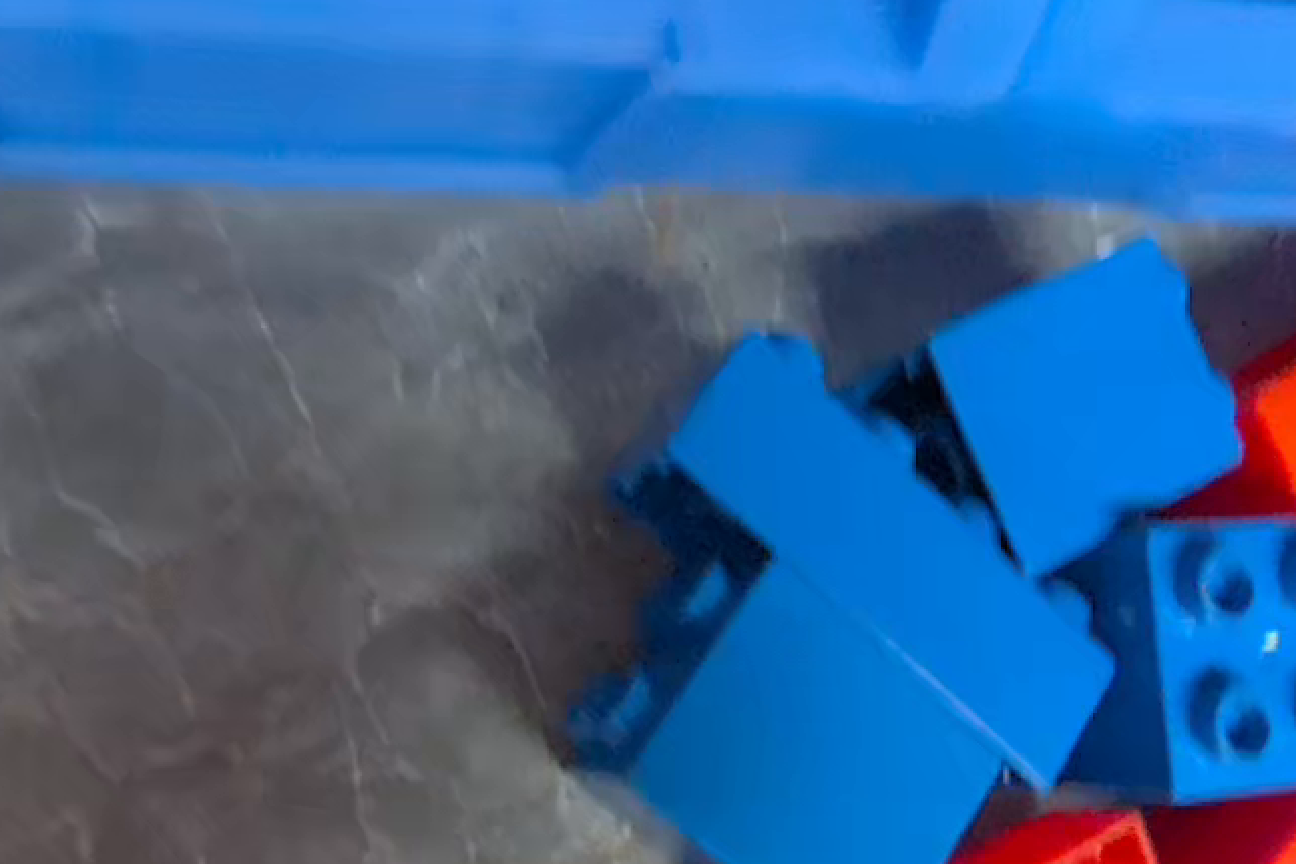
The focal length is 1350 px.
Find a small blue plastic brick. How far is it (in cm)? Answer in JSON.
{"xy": [774, 465], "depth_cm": 16.5}
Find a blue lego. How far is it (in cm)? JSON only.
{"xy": [774, 734], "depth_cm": 16.1}
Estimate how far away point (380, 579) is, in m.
0.18
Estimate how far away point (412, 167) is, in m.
0.17
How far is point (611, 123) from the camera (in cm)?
15.2
